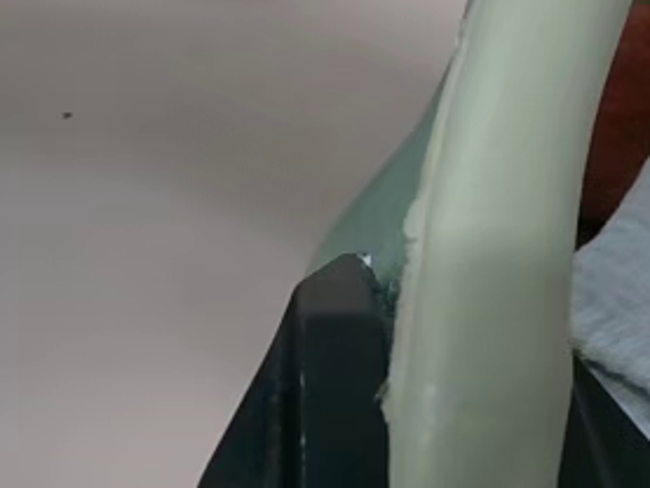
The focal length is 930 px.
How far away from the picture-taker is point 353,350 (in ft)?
0.226

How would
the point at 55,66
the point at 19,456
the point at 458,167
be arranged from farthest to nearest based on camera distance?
1. the point at 55,66
2. the point at 19,456
3. the point at 458,167

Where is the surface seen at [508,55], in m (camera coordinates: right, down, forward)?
(0.013, -0.013, 0.066)

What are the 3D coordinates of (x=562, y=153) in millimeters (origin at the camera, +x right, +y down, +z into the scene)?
(16, -6, 63)

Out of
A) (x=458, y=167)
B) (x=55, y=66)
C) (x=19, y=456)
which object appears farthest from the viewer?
(x=55, y=66)

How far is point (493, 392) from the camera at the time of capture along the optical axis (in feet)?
0.202

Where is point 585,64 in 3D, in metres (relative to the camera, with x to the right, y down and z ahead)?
(0.018, -0.013, 0.065)

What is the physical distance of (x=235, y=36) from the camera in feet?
0.924

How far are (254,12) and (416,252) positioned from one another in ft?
0.783

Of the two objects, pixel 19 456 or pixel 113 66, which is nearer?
pixel 19 456

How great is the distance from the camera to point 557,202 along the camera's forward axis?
63 millimetres

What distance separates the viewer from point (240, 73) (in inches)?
10.74

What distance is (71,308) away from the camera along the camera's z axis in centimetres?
22.5

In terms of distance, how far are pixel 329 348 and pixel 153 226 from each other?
176 mm

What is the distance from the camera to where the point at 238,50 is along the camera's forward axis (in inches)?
10.95

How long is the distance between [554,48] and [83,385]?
171 millimetres

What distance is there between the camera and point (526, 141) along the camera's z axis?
0.063 m

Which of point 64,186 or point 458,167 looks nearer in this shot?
point 458,167

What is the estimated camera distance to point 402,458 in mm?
61
